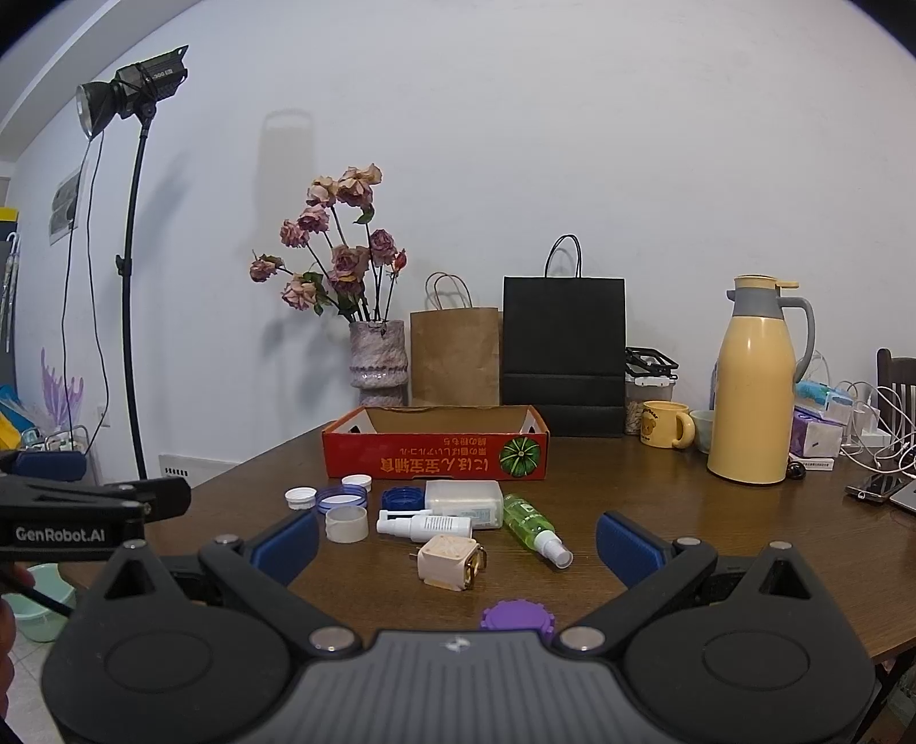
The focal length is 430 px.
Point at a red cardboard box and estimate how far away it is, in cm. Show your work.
Position in the image: (497, 443)
Opposite edges: (323, 442), (547, 442)
Apparent size = 547 − 323 = 224 px
True size ≈ 32.6 cm
Distance = focal length × true size ÷ apparent size = 430 × 32.6 ÷ 224 = 62.6 cm
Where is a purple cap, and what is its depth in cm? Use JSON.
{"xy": [520, 613], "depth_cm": 27.9}
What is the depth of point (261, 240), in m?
1.035
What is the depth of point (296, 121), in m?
0.950
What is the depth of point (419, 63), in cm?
86.3
